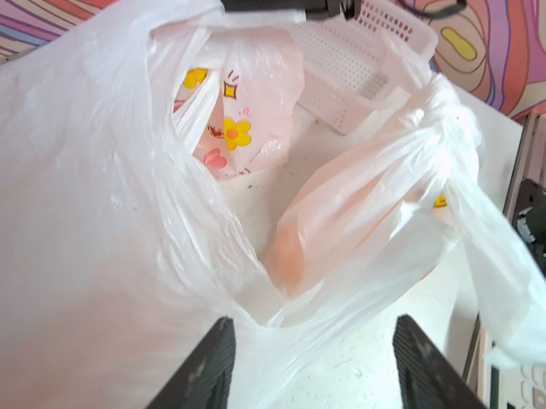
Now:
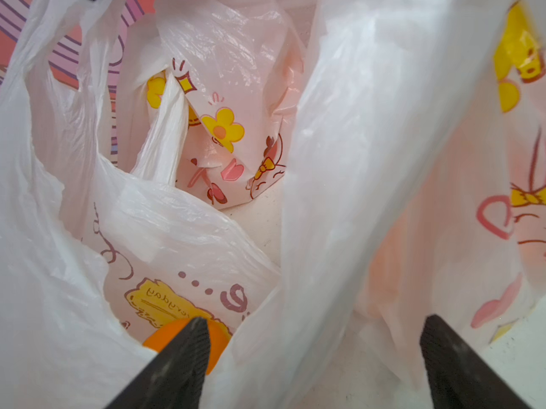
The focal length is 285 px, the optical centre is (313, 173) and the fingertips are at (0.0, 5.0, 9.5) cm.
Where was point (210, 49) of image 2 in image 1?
[260, 79]
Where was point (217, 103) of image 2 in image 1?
[244, 116]
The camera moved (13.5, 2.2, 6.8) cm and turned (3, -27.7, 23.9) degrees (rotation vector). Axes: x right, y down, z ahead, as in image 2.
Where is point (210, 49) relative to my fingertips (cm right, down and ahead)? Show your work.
Same point in image 1: (260, 79)
Lens distortion: small
Without the rotation = (260, 79) rotated by (-3, 27.7, -23.9) degrees = (366, 96)
Shift in x = 366 - 210 = 156 px
Pixels from centre = 366 - 313 = 53 px
Depth = (focal length × move right - pixels from centre × move ahead) / shift = (285 × 13.5 - 53 × 6.8) / 156 = (3847.5 - 360.4) / 156 = 3487.1 / 156 = 22.4 cm
Right of the camera ≈ -8.1 cm
Down from the camera ≈ -9.2 cm
From the fingertips = (right, down, depth) - fingertips = (-8.1, -9.2, 22.4) - (0.0, 5.0, 9.5) = (-8.1, -14.2, 12.9) cm
Between the fingers? no
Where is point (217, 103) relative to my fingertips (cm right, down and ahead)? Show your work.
Same point in image 1: (244, 116)
Lens distortion: small
Without the rotation = (244, 116) rotated by (-3, 27.7, -23.9) degrees = (367, 136)
Shift in x = 367 - 217 = 150 px
Pixels from centre = 367 - 313 = 54 px
Depth = (focal length × move right - pixels from centre × move ahead) / shift = (285 × 13.5 - 54 × 6.8) / 150 = (3847.5 - 367.2) / 150 = 3480.3 / 150 = 23.2 cm
Right of the camera ≈ -7.8 cm
Down from the camera ≈ -5.3 cm
From the fingertips = (right, down, depth) - fingertips = (-7.8, -5.3, 23.2) - (0.0, 5.0, 9.5) = (-7.8, -10.3, 13.7) cm
Between the fingers? no
